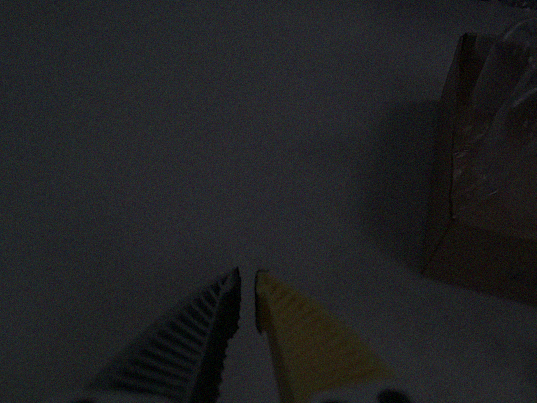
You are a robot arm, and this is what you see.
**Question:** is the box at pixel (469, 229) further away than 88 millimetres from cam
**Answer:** Yes.

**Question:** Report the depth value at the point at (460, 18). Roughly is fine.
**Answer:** 322 millimetres from the camera.

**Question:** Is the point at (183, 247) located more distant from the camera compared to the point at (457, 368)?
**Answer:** Yes.

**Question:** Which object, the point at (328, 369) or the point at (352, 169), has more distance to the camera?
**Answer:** It would be the point at (352, 169).

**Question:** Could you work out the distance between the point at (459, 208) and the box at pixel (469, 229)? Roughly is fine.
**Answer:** ~16 millimetres

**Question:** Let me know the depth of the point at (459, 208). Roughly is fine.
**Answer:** 160 millimetres from the camera.

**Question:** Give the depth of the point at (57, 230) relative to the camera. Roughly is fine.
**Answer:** Its depth is about 213 millimetres.

